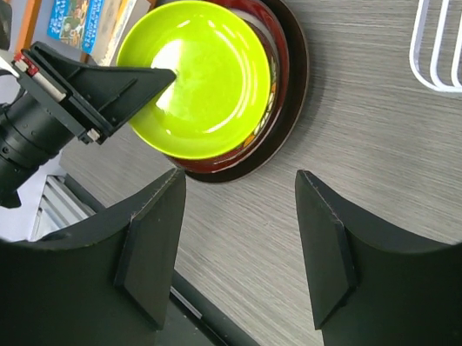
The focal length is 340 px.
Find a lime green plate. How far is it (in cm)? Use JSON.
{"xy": [213, 105], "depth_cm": 33.6}
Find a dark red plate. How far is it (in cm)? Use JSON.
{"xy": [298, 79], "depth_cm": 31.5}
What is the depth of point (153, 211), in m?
0.10
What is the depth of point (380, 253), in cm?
5.7
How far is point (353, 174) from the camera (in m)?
0.30
